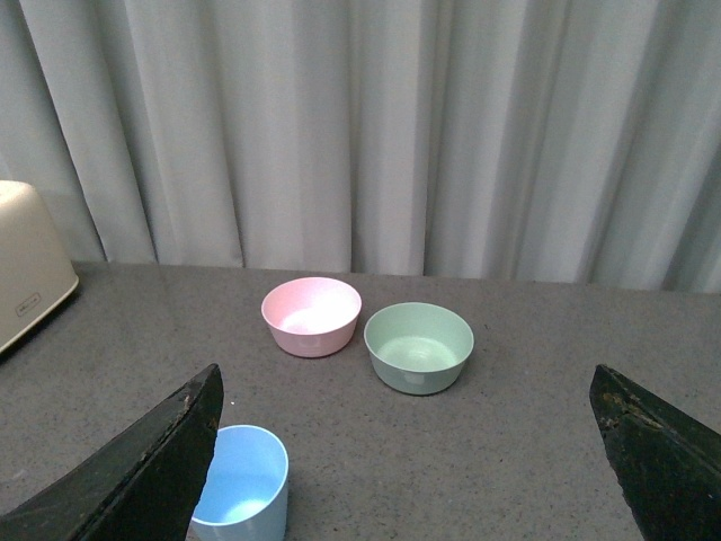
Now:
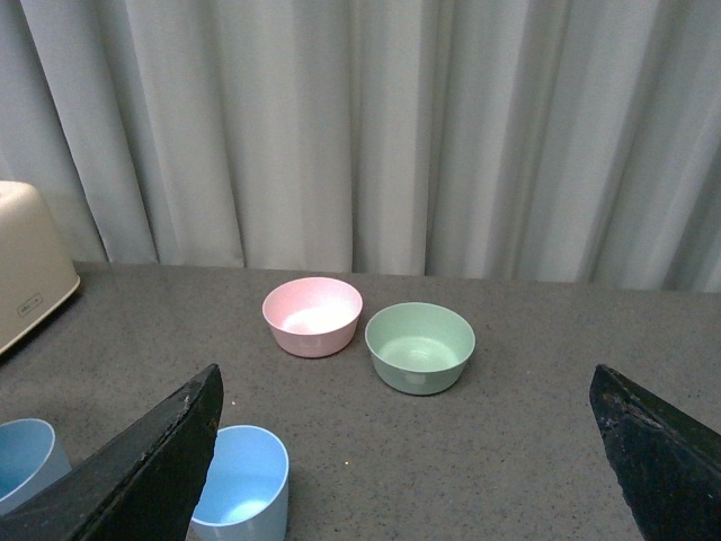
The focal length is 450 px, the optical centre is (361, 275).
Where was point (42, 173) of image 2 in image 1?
[41, 173]
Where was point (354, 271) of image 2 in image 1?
[353, 271]
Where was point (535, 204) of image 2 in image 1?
[534, 204]
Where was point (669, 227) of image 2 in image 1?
[667, 227]
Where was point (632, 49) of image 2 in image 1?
[630, 50]
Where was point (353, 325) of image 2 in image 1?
[352, 325]
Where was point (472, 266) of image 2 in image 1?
[471, 266]
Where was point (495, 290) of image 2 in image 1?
[493, 290]
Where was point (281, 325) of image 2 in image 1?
[279, 325]
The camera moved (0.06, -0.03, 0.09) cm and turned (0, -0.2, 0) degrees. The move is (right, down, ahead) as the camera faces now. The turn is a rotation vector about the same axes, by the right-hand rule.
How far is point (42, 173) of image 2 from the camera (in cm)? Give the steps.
In image 1: (41, 173)
Lens distortion: small
Corrected for the turn = (41, 173) rotated by (0, 0.2, 0) degrees = (43, 173)
Parallax in x = 43 − 42 = 1 px, too small to triangulate
Depth by eye ≈ 63.6 cm
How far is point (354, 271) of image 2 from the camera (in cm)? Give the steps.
In image 1: (353, 271)
Lens distortion: small
Corrected for the turn = (353, 271) rotated by (0, 0.2, 0) degrees = (355, 271)
Parallax in x = 355 − 354 = 1 px, too small to triangulate
Depth by eye ≈ 73.4 cm
